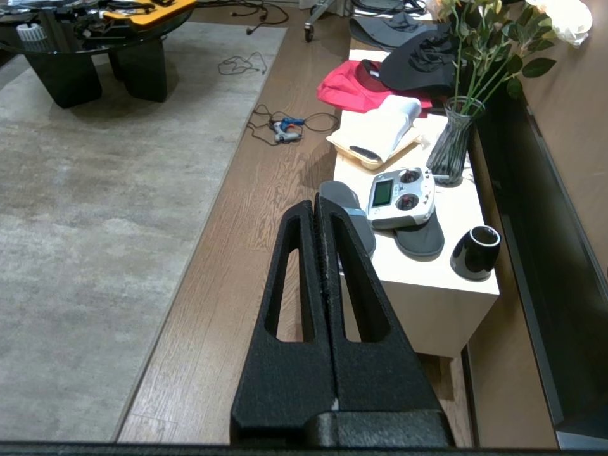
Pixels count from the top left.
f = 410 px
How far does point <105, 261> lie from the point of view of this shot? about 1383 millimeters
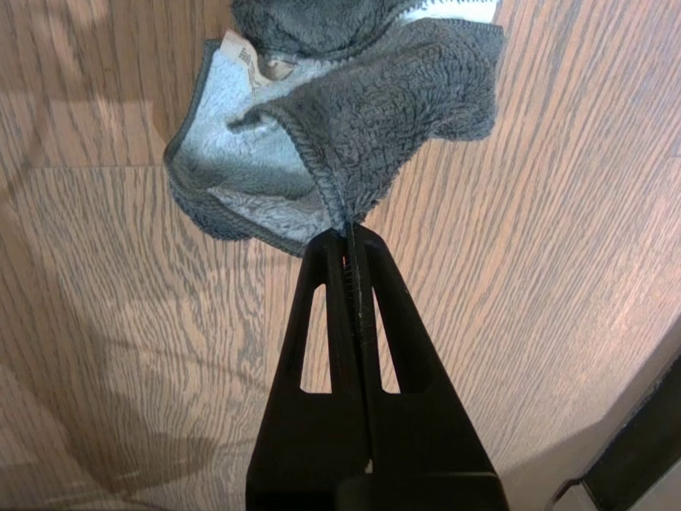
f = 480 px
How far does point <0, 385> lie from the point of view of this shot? about 322 millimeters
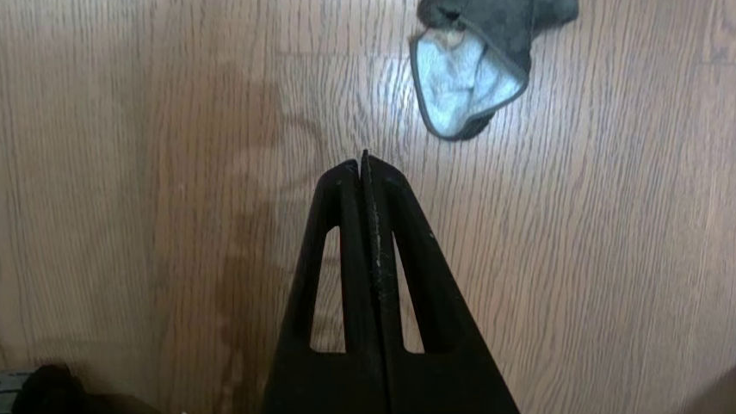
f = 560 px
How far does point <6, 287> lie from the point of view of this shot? about 535 millimeters
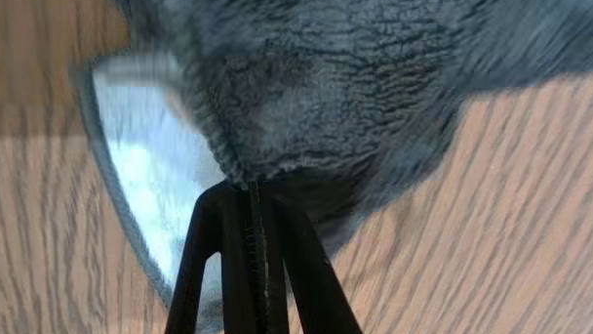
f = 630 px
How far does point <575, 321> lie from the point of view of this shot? about 276 millimeters
